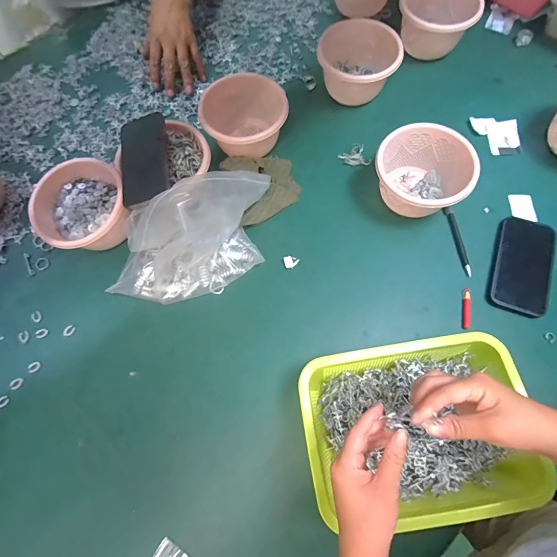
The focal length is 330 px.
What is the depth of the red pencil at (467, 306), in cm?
50.8
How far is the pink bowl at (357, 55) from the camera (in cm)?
63.4
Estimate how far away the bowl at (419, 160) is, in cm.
54.5
